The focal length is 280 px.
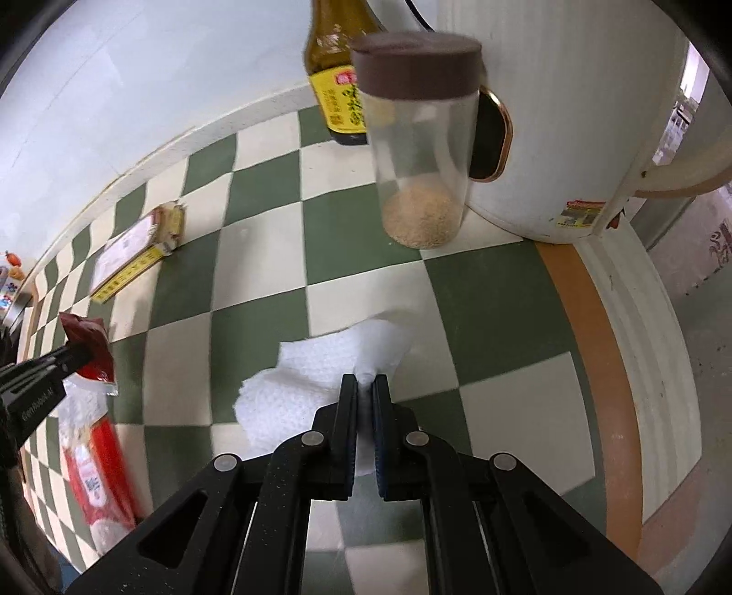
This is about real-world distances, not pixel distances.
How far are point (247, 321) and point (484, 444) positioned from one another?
151 mm

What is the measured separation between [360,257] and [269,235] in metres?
0.070

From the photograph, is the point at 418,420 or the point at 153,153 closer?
the point at 418,420

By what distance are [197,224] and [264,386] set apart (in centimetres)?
16.5

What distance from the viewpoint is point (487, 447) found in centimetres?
11.9

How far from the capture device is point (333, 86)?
0.484ft

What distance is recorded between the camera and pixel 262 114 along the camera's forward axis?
234mm

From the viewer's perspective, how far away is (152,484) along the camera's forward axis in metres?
0.128

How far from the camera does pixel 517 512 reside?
4.4cm

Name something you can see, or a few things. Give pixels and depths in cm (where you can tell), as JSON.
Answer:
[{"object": "white paper towel", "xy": [320, 375], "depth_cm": 13.1}, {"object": "seasoning jar", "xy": [419, 137]}]

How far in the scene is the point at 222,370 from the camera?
0.153 m

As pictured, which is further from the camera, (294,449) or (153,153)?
(153,153)

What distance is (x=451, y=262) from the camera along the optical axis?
0.159 meters

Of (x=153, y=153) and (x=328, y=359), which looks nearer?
(x=328, y=359)

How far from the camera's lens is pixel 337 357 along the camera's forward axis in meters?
0.134

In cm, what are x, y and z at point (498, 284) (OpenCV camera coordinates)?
(7.8, -1.6, 14.9)

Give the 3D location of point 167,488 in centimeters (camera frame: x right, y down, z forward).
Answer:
(-13.4, 12.0, 12.7)

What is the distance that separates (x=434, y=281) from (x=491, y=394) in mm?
70
